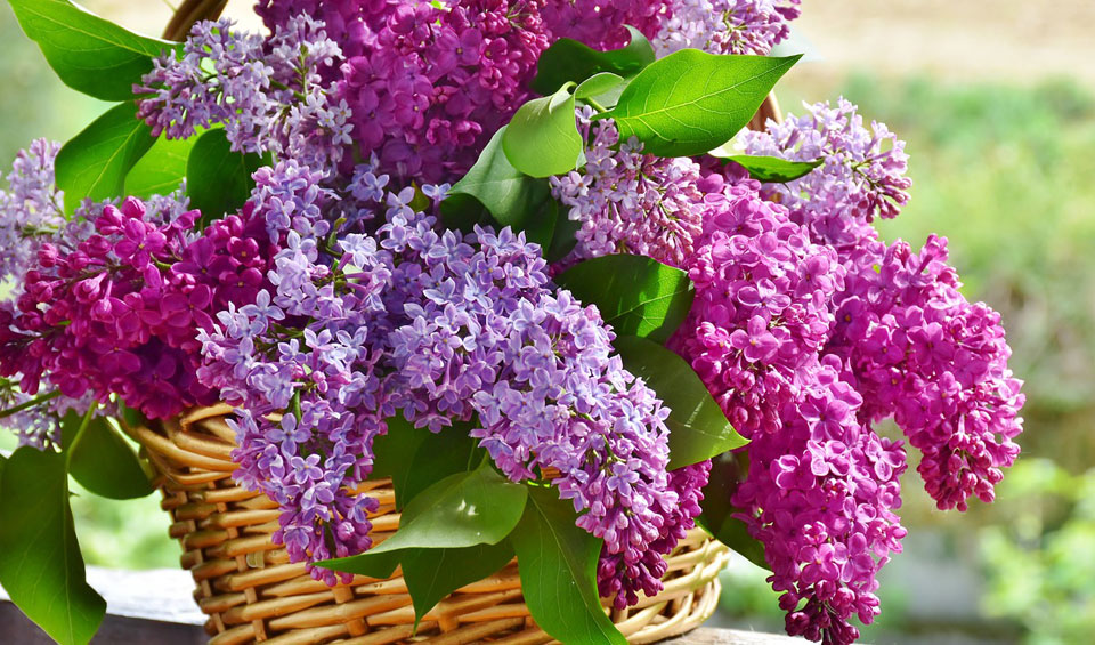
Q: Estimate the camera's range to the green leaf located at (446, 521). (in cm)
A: 59.3
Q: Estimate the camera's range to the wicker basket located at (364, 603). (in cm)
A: 68.3
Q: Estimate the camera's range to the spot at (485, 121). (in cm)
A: 67.8
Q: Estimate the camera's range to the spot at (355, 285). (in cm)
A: 59.8
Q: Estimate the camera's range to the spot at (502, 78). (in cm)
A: 64.5
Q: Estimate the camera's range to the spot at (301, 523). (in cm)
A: 57.5
